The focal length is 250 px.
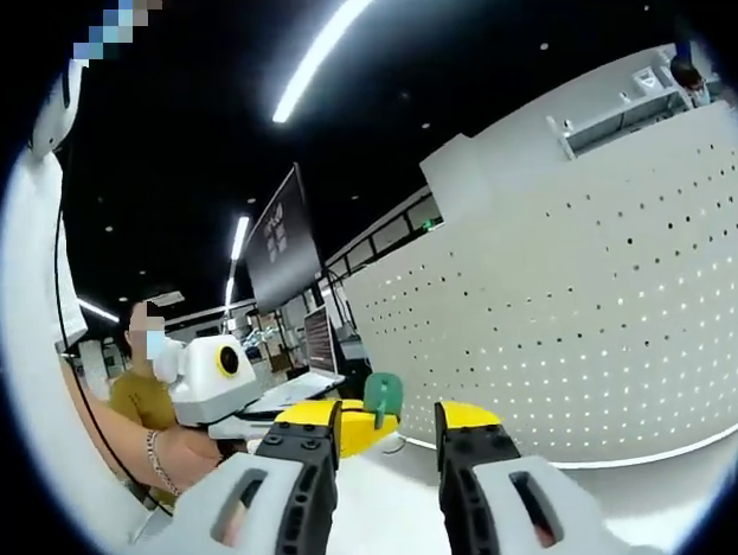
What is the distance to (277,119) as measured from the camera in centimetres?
155.2

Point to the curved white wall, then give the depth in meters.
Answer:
[570,325], 0.193 meters

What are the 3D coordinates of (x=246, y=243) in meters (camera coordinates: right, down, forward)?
(-0.566, -0.158, 1.060)

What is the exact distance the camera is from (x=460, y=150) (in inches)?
99.22

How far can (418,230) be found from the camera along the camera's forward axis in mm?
3906

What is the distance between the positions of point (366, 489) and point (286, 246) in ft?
2.262

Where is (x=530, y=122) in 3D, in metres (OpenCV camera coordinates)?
(1.671, -1.674, 1.875)

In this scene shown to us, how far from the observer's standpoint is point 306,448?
0.219 feet

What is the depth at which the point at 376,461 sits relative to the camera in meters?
0.406

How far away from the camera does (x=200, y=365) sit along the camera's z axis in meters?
0.134

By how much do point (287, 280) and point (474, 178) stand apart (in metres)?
2.471

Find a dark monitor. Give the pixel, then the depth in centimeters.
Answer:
(281, 247), 79.1 centimeters

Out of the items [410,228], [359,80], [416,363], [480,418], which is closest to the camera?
[480,418]

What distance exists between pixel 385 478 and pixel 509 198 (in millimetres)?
475

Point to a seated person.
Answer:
(138,402)

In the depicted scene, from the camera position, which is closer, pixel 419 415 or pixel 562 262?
pixel 562 262

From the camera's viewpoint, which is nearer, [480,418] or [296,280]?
[480,418]

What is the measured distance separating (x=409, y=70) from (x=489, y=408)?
2387 millimetres

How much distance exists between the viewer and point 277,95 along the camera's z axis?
1.530m

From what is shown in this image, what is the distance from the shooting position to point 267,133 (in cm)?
190.4
